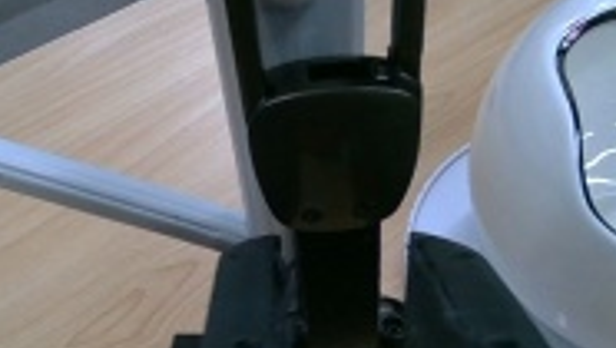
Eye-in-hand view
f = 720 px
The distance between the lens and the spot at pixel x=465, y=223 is 287 millimetres.
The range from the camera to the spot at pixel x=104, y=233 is 305 millimetres.
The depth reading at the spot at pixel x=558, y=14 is 216 millimetres.
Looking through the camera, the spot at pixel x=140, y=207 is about 116 millimetres away.
